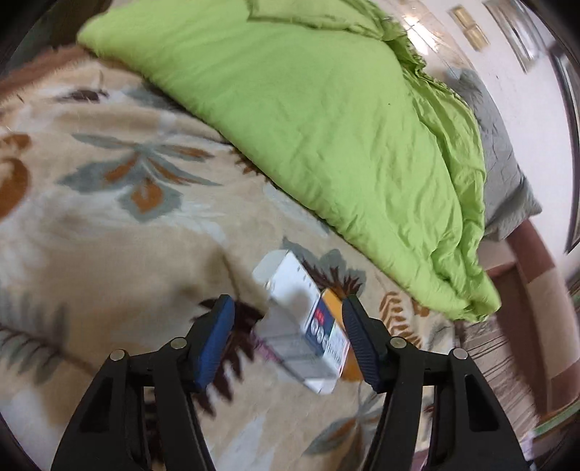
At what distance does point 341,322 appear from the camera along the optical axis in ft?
0.564

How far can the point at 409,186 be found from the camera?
382 mm

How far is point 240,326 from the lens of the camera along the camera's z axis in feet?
0.541

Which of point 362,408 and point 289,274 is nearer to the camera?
point 289,274

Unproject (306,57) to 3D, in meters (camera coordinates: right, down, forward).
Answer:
(0.025, -0.265, 0.239)

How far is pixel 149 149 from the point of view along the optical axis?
18.0 centimetres

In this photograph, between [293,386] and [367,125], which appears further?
[367,125]

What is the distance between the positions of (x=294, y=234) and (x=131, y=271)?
0.193 meters

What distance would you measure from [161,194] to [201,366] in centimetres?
15.7

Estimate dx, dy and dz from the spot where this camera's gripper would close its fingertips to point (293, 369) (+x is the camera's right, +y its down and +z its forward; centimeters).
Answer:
(0.4, 7.0, 3.1)

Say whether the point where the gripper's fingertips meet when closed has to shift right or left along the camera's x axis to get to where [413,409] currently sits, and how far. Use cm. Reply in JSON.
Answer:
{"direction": "right", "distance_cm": 3.5}

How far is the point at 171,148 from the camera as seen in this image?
19.9cm

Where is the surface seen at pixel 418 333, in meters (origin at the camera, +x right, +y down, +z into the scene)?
(0.252, 0.180, 0.353)

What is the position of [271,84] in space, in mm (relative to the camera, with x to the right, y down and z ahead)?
(-23, -205, 238)

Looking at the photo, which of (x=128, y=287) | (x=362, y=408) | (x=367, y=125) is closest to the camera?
(x=128, y=287)

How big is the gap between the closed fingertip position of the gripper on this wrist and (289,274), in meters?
0.015

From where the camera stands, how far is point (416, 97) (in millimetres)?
425

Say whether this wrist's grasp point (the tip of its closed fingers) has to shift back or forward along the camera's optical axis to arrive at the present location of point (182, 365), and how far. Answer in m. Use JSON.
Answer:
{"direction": "back", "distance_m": 0.066}

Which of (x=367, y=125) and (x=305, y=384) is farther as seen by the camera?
(x=367, y=125)

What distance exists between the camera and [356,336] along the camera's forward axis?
0.088 metres

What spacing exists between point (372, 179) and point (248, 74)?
0.839 feet

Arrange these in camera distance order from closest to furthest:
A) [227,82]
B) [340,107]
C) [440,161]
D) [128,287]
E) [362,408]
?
[128,287] < [362,408] < [227,82] < [340,107] < [440,161]

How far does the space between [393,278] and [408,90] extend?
1.562ft

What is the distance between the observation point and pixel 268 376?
15.6 centimetres

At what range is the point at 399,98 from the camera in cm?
34.1

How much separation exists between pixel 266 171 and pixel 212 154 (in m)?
0.075

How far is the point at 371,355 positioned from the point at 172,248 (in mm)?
137
